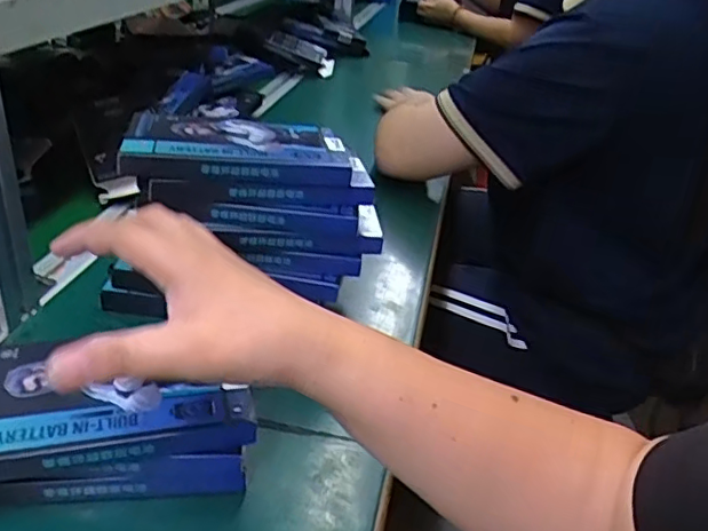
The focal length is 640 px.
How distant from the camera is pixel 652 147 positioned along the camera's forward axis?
0.81 metres

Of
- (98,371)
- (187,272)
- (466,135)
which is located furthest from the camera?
(466,135)

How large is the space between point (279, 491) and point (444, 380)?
127 mm

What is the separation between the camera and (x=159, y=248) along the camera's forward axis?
1.036 feet

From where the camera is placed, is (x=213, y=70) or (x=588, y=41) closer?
(x=588, y=41)

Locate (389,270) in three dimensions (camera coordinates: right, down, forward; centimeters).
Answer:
(3.4, 0.5, 62.6)

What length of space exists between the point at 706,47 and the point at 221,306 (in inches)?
25.79

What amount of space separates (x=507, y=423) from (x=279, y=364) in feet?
0.38

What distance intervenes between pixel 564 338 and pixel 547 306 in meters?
0.07

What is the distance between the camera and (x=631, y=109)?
73.1 centimetres

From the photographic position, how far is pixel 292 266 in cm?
50.0

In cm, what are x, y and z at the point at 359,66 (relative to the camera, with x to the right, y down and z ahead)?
(1.2, -42.3, 137.4)

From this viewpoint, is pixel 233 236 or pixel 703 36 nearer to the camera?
pixel 233 236

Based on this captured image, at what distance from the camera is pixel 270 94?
122.9 centimetres

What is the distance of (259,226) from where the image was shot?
48.4cm

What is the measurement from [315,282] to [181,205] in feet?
0.38

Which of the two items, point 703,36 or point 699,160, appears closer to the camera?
point 703,36

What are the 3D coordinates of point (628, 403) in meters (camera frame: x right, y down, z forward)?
(0.389, 0.195, 0.914)

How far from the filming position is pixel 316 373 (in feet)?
1.01

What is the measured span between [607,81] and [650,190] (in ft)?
0.96

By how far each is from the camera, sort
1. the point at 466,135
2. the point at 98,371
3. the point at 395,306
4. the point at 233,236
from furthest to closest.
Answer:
the point at 466,135 > the point at 395,306 > the point at 233,236 > the point at 98,371

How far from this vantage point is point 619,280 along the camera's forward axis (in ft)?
3.51

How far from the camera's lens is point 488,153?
0.69 metres
